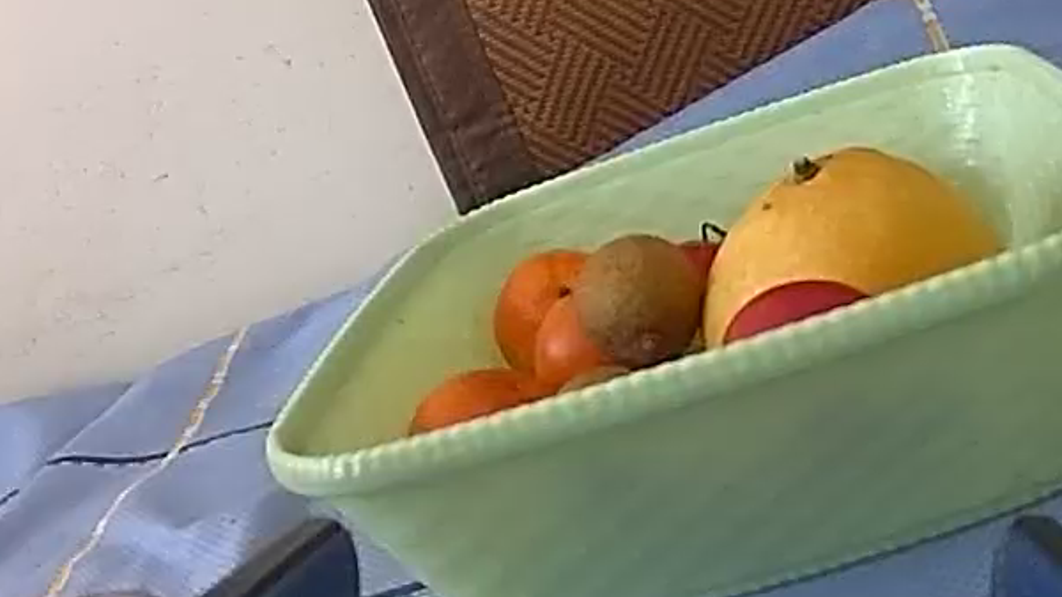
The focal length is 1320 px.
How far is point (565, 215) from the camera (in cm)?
37.2
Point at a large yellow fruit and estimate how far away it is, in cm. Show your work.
Location: (871, 222)
Endpoints: (711, 266), (958, 190)
Apparent size = sqrt((958 - 711)**2 + (266 - 190)**2) = 258 px
True size ~ 5.1 cm
Distance = focal length * true size / apparent size = 1320 * 5.1 / 258 = 26.1 cm
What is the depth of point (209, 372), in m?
0.51
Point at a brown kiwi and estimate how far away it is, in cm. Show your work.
Location: (634, 294)
Endpoints: (584, 328), (698, 271)
Apparent size = sqrt((698 - 584)**2 + (328 - 271)**2) = 127 px
True size ~ 2.6 cm
Distance = focal length * true size / apparent size = 1320 * 2.6 / 127 = 27.0 cm
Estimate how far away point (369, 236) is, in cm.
54.6
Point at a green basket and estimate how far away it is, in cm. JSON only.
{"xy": [910, 415], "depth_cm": 21.3}
